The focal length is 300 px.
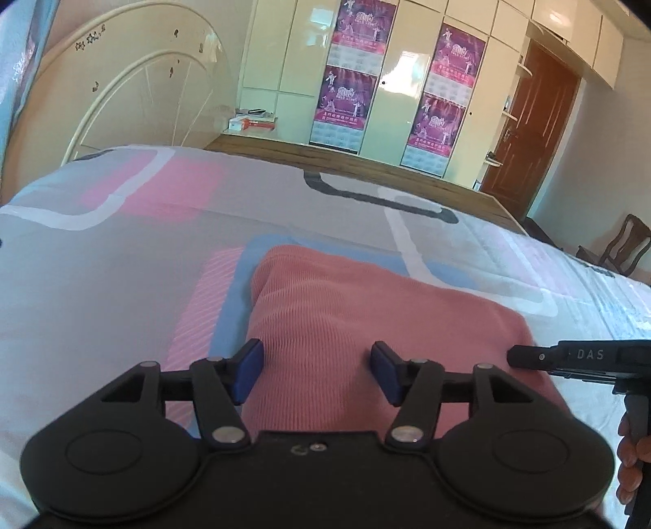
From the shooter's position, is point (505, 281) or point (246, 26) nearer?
point (505, 281)

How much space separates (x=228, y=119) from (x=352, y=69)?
3.177 ft

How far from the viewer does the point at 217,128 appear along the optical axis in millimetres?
1635

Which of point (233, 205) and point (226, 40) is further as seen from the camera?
point (226, 40)

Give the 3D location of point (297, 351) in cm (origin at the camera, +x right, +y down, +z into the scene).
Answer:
(-1.0, 3.7, 14.7)

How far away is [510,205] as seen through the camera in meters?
2.999

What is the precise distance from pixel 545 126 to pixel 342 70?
7.752 feet

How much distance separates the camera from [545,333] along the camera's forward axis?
0.940ft

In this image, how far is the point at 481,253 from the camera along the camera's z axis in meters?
0.393

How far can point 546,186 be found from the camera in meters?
2.762

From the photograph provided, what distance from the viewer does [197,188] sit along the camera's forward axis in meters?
0.344

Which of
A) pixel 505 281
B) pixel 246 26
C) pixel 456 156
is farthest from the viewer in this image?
pixel 456 156

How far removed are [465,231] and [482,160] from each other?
2.368 metres

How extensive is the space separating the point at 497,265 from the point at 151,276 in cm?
42.2

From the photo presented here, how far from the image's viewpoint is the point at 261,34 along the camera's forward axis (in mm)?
1655

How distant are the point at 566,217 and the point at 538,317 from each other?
3336 mm

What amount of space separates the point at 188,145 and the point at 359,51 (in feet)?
4.731

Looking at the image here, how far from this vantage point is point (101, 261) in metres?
0.218

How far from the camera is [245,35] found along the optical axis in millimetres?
1573

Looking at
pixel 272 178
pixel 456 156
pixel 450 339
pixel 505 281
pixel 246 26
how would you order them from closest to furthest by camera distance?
pixel 450 339, pixel 505 281, pixel 272 178, pixel 246 26, pixel 456 156

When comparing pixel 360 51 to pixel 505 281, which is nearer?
pixel 505 281

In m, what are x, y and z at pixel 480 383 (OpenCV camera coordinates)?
(0.050, 0.033, 0.080)

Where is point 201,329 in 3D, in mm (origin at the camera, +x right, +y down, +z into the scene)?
(-83, 38, 203)
